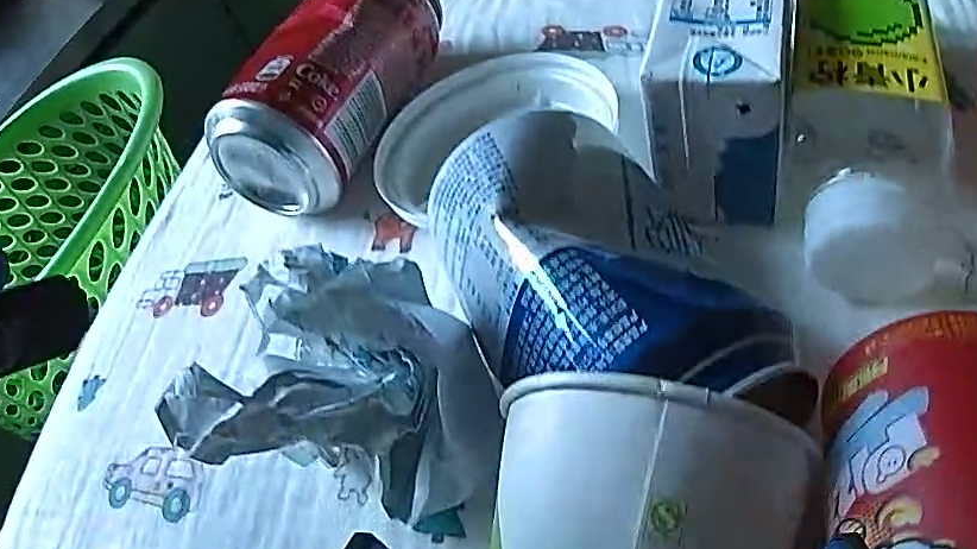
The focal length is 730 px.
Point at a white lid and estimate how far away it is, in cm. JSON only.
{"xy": [518, 82], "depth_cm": 29.0}
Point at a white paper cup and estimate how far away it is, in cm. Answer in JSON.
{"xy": [650, 505], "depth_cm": 13.5}
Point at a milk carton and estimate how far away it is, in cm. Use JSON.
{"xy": [717, 44], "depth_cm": 19.9}
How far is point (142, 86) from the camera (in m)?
0.37
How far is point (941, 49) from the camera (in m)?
0.28
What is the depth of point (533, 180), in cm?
18.1
